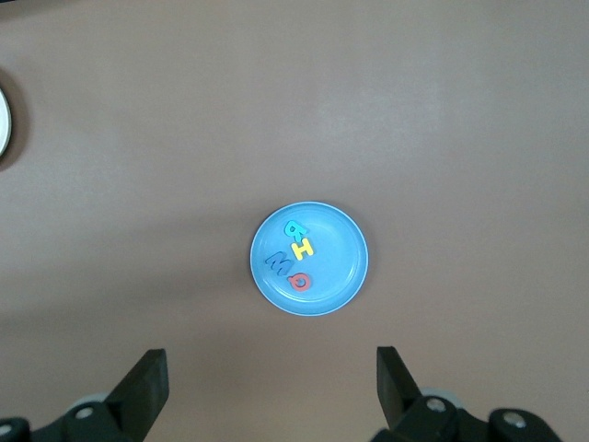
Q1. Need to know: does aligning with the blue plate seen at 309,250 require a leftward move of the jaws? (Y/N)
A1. N

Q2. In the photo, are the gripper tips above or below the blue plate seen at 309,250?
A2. below

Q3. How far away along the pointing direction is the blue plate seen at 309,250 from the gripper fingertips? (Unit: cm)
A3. ~44.6 centimetres

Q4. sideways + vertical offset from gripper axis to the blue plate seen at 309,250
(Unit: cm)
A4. 3.8 centimetres to the right, 4.1 centimetres down

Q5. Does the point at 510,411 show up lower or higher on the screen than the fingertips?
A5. lower

